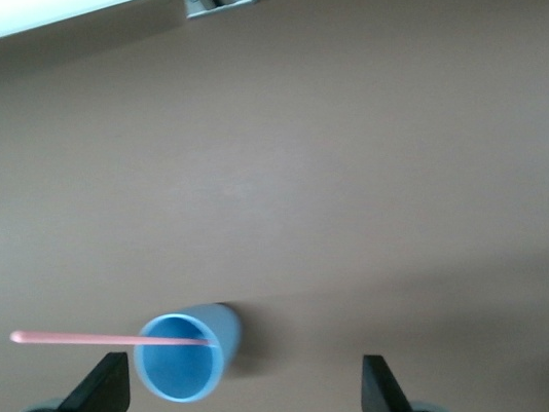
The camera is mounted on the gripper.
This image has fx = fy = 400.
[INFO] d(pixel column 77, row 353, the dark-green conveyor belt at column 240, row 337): Not visible.
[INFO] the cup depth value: 41 cm.
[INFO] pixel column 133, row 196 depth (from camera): 47 cm.
